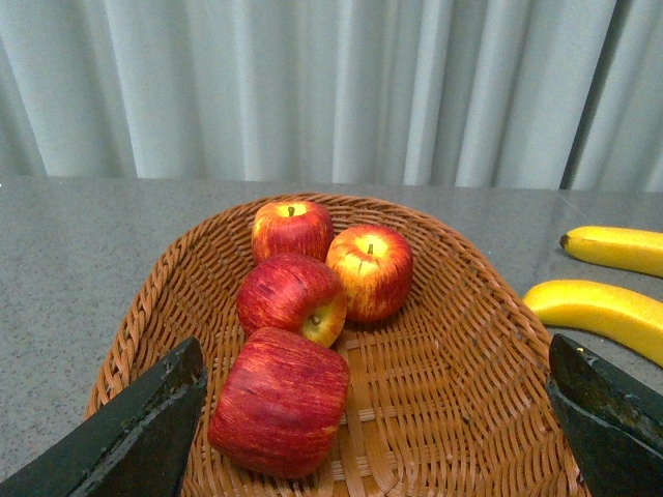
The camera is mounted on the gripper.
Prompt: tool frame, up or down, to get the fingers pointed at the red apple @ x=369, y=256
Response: down

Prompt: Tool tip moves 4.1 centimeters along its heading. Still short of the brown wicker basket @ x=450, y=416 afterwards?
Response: yes

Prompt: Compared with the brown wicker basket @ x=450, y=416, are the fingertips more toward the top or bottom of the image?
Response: top

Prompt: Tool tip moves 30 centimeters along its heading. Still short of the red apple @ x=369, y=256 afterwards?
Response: no

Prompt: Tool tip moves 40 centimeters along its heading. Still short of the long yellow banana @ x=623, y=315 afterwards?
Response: no

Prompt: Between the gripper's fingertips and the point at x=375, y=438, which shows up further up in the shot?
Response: the gripper's fingertips

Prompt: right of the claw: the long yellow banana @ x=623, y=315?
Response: yes

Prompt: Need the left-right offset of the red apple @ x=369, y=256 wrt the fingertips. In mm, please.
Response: 18 to the right

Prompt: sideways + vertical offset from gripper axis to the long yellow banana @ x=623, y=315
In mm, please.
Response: 216 to the right / 129 down

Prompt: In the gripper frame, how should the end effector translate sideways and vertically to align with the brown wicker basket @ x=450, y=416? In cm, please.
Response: 6.4 to the right / 14.1 down

